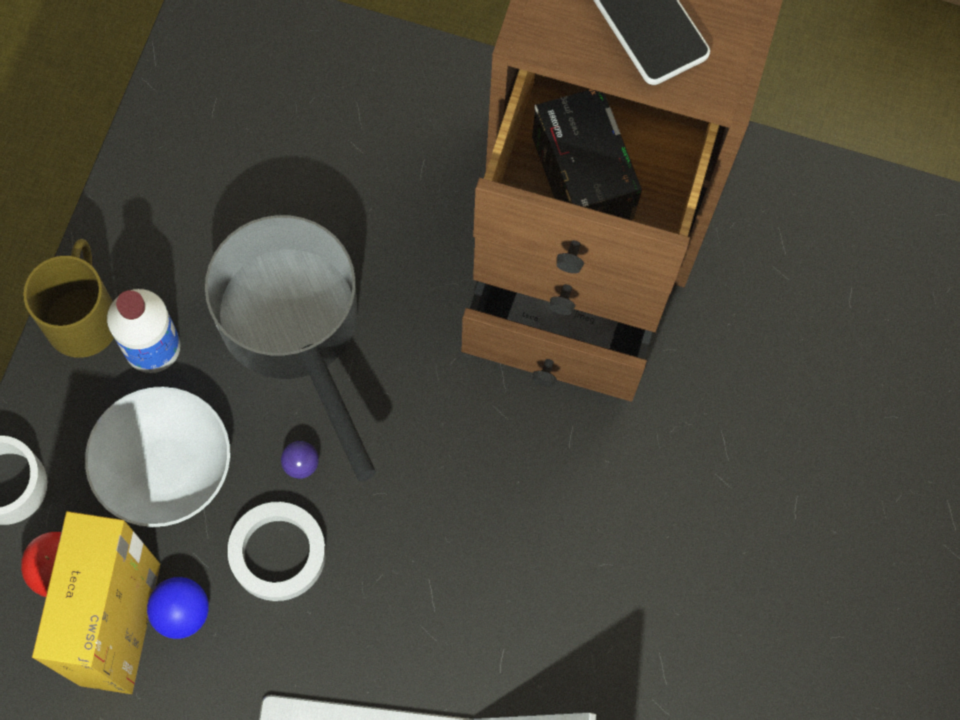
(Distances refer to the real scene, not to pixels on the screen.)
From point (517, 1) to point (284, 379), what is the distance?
0.56 meters

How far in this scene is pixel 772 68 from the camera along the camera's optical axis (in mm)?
3015

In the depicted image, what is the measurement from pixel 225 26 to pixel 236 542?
26.23 inches

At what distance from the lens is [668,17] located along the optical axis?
5.261ft

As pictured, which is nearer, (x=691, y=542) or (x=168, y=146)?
(x=691, y=542)

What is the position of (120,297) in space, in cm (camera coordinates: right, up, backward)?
(-39.4, 6.8, -181.8)

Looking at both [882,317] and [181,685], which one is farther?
[882,317]

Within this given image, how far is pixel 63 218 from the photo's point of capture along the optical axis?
2.89 metres

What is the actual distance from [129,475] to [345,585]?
27.9cm

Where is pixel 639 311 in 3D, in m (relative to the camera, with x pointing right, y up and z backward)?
(0.169, 0.051, -1.763)

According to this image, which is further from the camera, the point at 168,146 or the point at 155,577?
the point at 168,146

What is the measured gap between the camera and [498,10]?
119.69 inches

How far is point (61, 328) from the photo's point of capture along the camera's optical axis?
6.072ft

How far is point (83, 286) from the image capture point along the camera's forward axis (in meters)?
1.96

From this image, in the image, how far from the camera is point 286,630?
1855mm

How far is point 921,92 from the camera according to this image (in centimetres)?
300.6

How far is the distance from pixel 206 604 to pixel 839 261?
0.85 meters
